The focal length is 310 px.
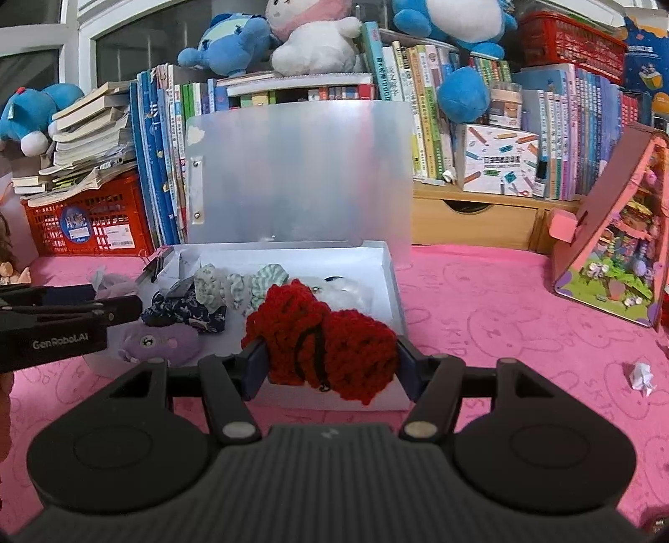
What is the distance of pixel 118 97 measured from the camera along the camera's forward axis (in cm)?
34.7

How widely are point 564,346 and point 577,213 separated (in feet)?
0.697

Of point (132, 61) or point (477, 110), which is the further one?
point (132, 61)

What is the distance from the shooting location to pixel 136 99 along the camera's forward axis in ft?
1.156

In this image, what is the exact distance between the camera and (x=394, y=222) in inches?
15.55

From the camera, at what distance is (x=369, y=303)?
29.4 cm

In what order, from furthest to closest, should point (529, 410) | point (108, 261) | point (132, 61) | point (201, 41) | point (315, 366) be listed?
point (132, 61) → point (108, 261) → point (201, 41) → point (315, 366) → point (529, 410)

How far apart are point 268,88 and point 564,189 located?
477 mm

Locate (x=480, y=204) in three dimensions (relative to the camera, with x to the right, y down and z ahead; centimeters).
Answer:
(21.7, -9.0, 41.1)

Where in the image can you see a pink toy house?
(615, 251)

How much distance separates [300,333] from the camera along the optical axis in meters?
0.132

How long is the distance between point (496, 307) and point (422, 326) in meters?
0.100

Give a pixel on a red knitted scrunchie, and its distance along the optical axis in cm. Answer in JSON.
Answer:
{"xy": [322, 338], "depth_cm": 13.0}

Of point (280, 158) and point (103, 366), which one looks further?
point (280, 158)

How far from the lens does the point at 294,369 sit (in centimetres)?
12.9

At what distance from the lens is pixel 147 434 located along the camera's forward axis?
49 millimetres

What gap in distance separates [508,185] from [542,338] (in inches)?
9.05

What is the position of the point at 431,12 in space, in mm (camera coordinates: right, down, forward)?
(146, -372, 324)

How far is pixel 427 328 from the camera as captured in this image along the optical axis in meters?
0.298
